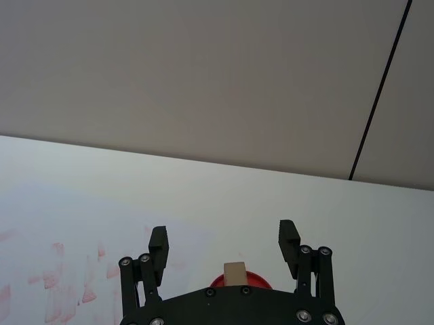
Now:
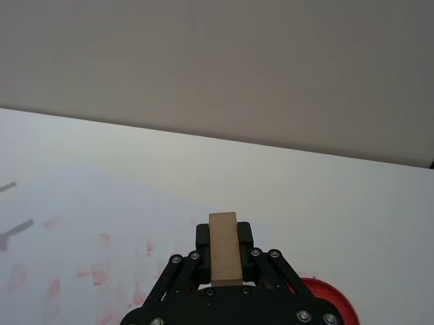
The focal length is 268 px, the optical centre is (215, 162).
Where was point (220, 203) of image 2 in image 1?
[168, 212]
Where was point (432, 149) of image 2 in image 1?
[348, 164]
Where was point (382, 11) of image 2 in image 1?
[296, 53]
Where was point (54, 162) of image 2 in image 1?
[12, 179]
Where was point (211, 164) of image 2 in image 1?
[163, 179]
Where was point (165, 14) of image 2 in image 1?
[122, 48]
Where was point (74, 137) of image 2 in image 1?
[34, 156]
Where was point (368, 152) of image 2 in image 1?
[300, 167]
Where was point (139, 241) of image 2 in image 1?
[91, 248]
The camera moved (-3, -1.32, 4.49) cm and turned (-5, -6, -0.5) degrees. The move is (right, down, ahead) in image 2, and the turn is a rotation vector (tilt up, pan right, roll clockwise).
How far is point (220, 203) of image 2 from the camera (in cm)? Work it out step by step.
Match in image 1: (168, 212)
Lens distortion: small
Without the rotation = (168, 212) rotated by (5, 6, 0.5) degrees = (197, 187)
Parallax in x = 197 - 220 = -23 px
Pixels from centre = 197 - 215 = -18 px
Depth = (focal length * move right - pixels from centre * move ahead) / parallax = (268 * (-3) - (-18) * 4.49) / (-23) = (-804 - (-80.82)) / (-23) = -723.18 / (-23) = 31.4 cm
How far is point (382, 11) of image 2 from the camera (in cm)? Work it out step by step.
Match in image 1: (296, 53)
Lens distortion: small
Without the rotation = (296, 53) rotated by (5, 6, 0.5) degrees = (333, 21)
Parallax in x = 333 - 382 = -49 px
Pixels from centre = 333 - 215 = 118 px
Depth = (focal length * move right - pixels from centre * move ahead) / parallax = (268 * (-3) - 118 * 4.49) / (-49) = (-804 - 529.82) / (-49) = -1333.82 / (-49) = 27.2 cm
